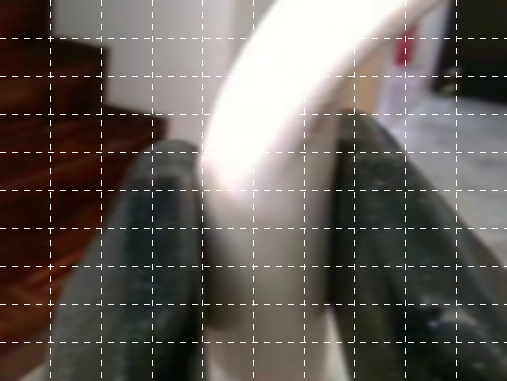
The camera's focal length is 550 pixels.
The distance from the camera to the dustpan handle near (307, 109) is 6.8 cm.
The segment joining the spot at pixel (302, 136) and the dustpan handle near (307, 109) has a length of 0.3 cm.
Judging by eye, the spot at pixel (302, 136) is 6.9 cm from the camera.
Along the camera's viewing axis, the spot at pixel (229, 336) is 8.2 cm out.
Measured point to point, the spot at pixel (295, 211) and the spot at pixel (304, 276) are 1.1 cm apart.
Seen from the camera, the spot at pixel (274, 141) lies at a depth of 6.9 cm.
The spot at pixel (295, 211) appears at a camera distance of 7.3 cm.
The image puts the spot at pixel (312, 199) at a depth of 7.3 cm.
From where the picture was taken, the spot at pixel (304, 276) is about 7.8 cm away.
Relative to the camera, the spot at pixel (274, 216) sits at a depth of 7.2 cm.
